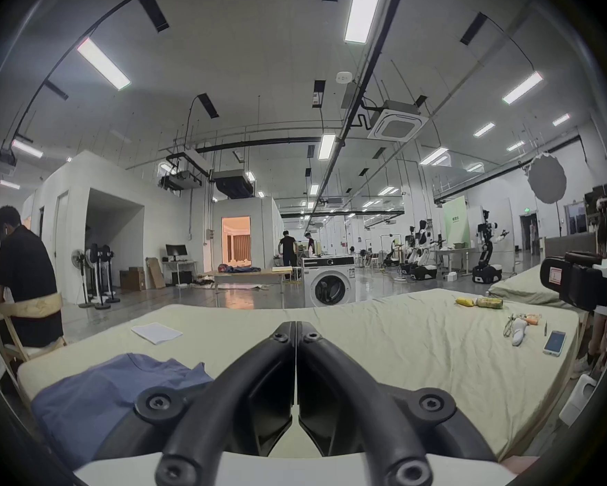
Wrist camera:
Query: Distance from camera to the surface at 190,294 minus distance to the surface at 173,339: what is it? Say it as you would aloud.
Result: Twelve feet
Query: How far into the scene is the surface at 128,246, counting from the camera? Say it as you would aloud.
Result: Thirteen feet
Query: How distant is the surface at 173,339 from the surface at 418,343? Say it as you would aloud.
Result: Three feet
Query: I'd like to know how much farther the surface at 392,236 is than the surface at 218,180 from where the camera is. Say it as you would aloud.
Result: Nine feet
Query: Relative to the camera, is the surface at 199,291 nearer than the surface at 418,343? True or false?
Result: False
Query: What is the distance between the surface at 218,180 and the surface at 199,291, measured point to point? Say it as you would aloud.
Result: Eleven feet
